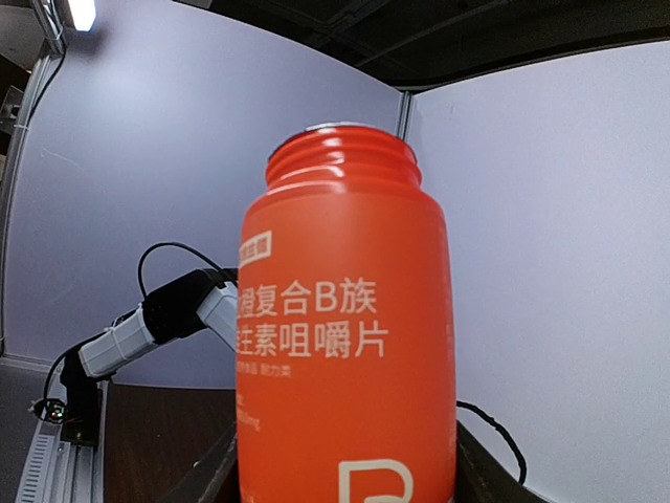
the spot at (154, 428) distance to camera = 548 millimeters.
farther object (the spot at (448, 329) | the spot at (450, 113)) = The spot at (450, 113).
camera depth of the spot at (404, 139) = 1074 millimeters.
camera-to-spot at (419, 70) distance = 3522 millimeters.
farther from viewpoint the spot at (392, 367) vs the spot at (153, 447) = The spot at (153, 447).
